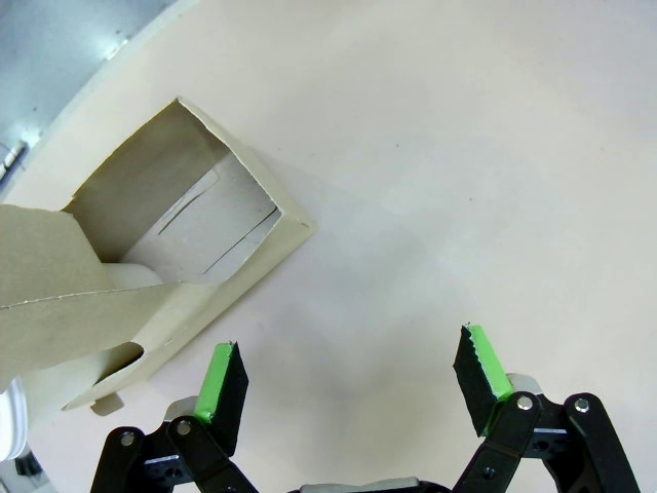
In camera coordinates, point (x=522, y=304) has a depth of 8.7 in.
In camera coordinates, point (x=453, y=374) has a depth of 8.9 in.
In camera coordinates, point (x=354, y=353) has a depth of 9.3 in.
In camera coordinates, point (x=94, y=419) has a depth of 10.4 in.
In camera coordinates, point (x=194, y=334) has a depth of 9.6 in.
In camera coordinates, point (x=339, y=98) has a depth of 9.7 in.
